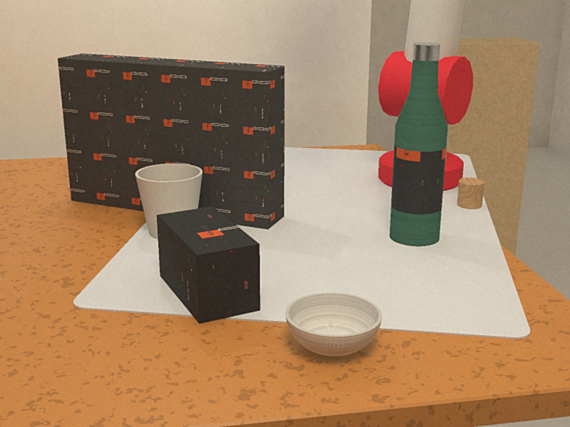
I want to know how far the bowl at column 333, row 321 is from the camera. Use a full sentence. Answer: Along the camera's viewing axis, the bowl at column 333, row 321 is 68.3 centimeters out.
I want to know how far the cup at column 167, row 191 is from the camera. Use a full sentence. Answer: Along the camera's viewing axis, the cup at column 167, row 191 is 86.7 centimeters out.
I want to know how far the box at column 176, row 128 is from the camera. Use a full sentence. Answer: Along the camera's viewing axis, the box at column 176, row 128 is 93.8 centimeters out.
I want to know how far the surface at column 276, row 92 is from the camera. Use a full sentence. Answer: Along the camera's viewing axis, the surface at column 276, row 92 is 89.9 centimeters out.
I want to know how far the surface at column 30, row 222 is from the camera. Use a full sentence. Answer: Along the camera's viewing axis, the surface at column 30, row 222 is 96.2 centimeters out.
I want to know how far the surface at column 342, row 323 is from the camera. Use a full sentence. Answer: Along the camera's viewing axis, the surface at column 342, row 323 is 68.1 centimeters out.
